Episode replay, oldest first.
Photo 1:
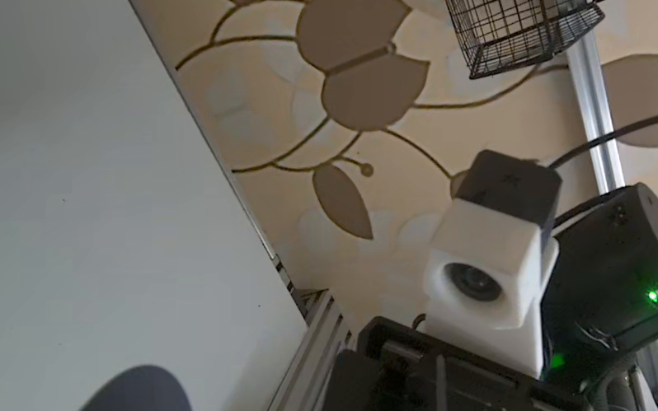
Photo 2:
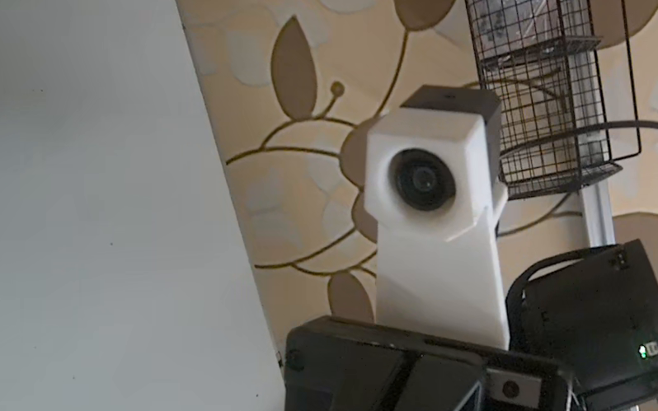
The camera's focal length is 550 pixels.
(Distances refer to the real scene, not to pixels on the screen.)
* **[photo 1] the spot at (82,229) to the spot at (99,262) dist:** 0.027 m
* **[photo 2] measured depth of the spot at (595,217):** 0.585 m
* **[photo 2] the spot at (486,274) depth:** 0.167 m
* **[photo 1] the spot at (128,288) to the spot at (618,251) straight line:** 0.397 m
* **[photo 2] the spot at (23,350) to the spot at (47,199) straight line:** 0.102 m
